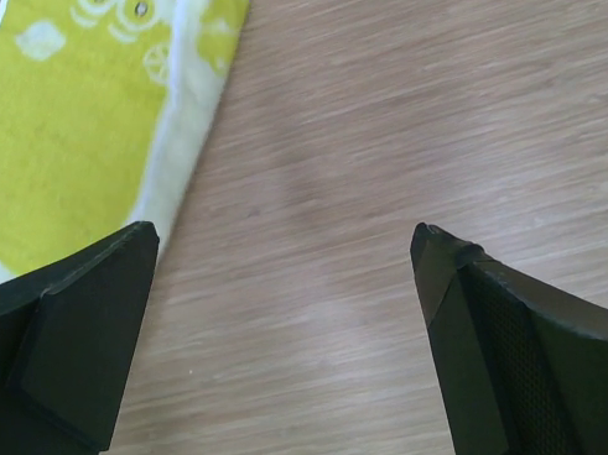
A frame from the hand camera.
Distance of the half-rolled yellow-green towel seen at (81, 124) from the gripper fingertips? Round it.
27cm
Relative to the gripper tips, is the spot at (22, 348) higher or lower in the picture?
lower
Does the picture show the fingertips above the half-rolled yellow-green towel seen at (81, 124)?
no
